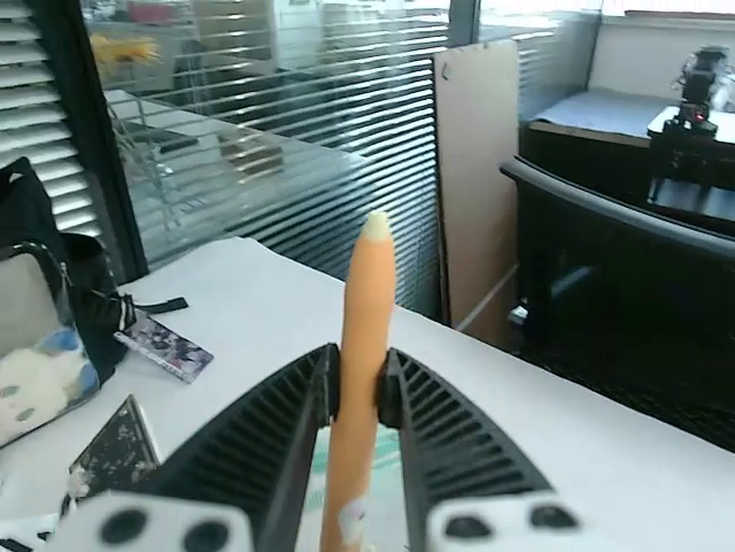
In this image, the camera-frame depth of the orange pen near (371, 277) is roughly 12.9 cm.
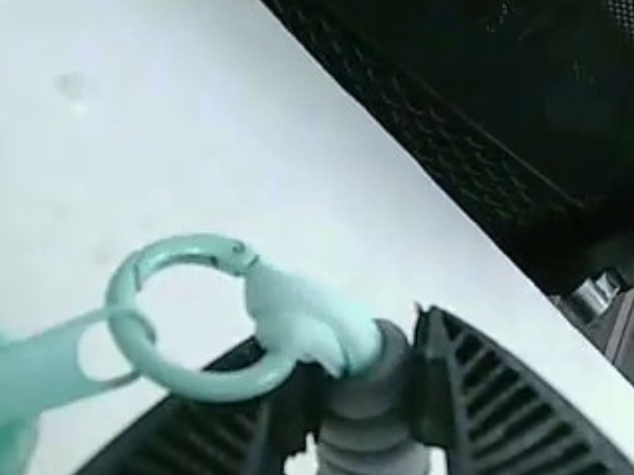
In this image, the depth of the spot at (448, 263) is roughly 46.0 cm.
